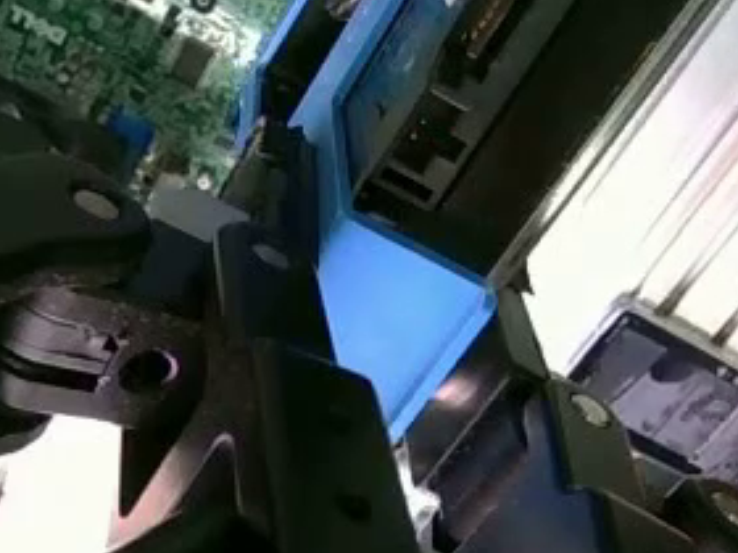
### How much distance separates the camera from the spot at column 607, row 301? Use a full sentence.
In this image, the depth of the spot at column 607, row 301 is roughly 57.8 cm.

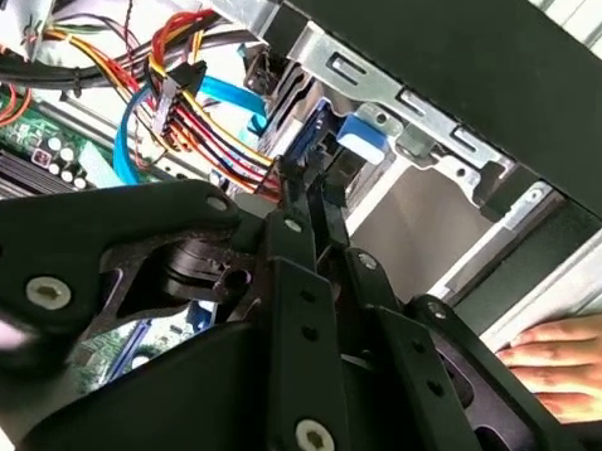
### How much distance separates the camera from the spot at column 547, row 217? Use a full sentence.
In this image, the depth of the spot at column 547, row 217 is roughly 17.7 cm.

